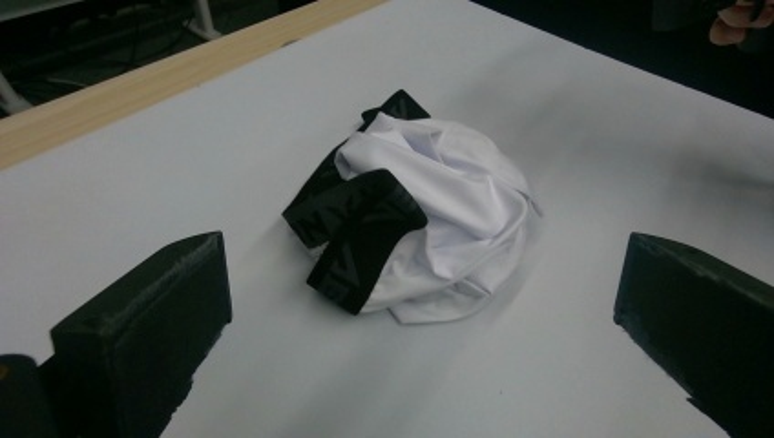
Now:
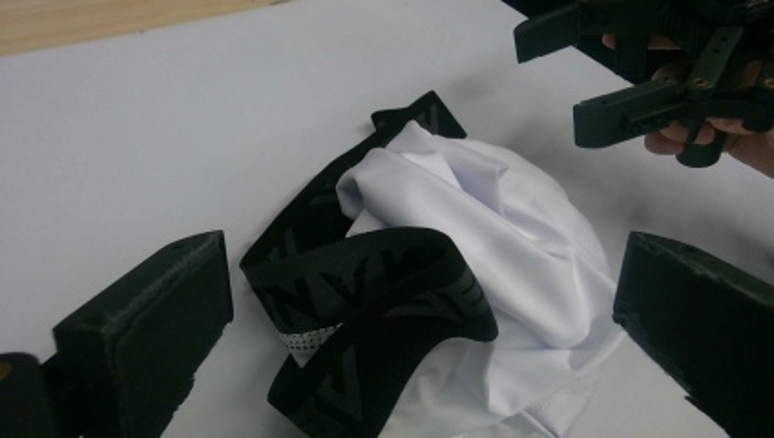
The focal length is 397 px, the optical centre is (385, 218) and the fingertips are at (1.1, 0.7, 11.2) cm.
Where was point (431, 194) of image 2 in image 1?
[388, 154]
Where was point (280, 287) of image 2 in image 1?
[305, 219]
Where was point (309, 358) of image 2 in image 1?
[323, 252]
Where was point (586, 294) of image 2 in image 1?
[502, 204]
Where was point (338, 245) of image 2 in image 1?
[334, 189]
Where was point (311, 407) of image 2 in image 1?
[328, 279]
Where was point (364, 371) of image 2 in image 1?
[356, 255]
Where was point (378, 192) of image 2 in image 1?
[355, 157]
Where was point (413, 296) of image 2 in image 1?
[374, 207]
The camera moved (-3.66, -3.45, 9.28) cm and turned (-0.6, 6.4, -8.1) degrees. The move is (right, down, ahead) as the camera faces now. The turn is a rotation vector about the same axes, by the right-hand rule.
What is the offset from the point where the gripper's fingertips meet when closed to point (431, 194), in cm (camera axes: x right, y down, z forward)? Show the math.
In image 1: (388, 154)
Lens distortion: small
Corrected for the turn = (388, 154) rotated by (0.6, -6.4, 8.1) degrees = (353, 147)
Parallax in x = 353 − 431 = -78 px
Pixels from centre = 353 − 385 = -32 px
Depth = (focal length × move right − pixels from centre × move ahead) ÷ parallax = (397 × (-3.66) − (-32) × 9.28) ÷ (-78) = (-1453.02 − (-296.96)) ÷ (-78) = -1156.06 ÷ (-78) = 14.8 cm
Right of the camera = (x − centre x) × depth ÷ focal length = (431 − 385) × 14.8 ÷ 397 = 1.7 cm
Down from the camera = (y − centre y) × depth ÷ focal length = (194 − 218) × 14.8 ÷ 397 = -0.9 cm
Offset = (right, down, depth) − fingertips = (1.7, -0.9, 14.8) − (1.1, 0.7, 11.2) = (0.6, -1.6, 3.6) cm
Between the fingers? no
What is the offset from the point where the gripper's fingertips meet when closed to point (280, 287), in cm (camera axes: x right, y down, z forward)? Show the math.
In image 1: (305, 219)
Lens distortion: small
Corrected for the turn = (305, 219) rotated by (0.6, -6.4, 8.1) degrees = (259, 200)
Parallax in y = 200 − 287 = -87 px
Pixels from centre = 200 − 218 = -18 px
Depth = (focal length × move down − pixels from centre × move ahead) ÷ parallax = (397 × (-3.45) − (-18) × 9.28) ÷ (-87) = (-1369.65 − (-167.04)) ÷ (-87) = -1202.61 ÷ (-87) = 13.8 cm
Right of the camera = (x − centre x) × depth ÷ focal length = (280 − 385) × 13.8 ÷ 397 = -3.6 cm
Down from the camera = (y − centre y) × depth ÷ focal length = (287 − 218) × 13.8 ÷ 397 = 2.4 cm
Offset = (right, down, depth) − fingertips = (-3.6, 2.4, 13.8) − (1.1, 0.7, 11.2) = (-4.7, 1.7, 2.6) cm
Between the fingers? no
